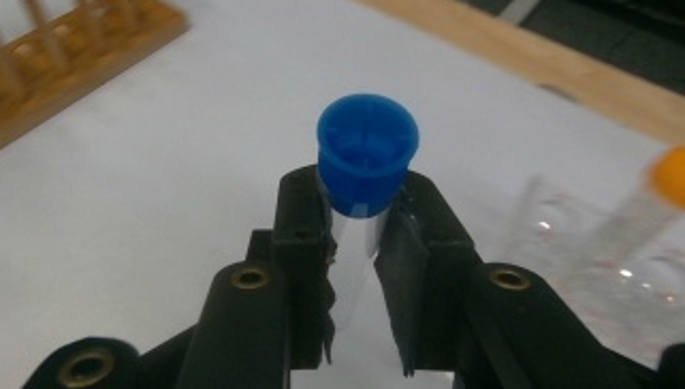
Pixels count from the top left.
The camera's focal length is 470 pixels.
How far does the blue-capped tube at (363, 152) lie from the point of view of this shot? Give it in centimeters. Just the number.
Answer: 7.7
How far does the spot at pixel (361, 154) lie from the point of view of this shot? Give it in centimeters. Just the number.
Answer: 7.7
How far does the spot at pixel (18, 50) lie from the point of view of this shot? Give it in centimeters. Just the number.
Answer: 29.9
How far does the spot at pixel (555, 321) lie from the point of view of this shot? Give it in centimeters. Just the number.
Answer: 6.3
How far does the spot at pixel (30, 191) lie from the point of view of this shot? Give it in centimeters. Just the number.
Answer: 25.9
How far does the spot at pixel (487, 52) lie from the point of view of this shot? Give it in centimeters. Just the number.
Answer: 42.1
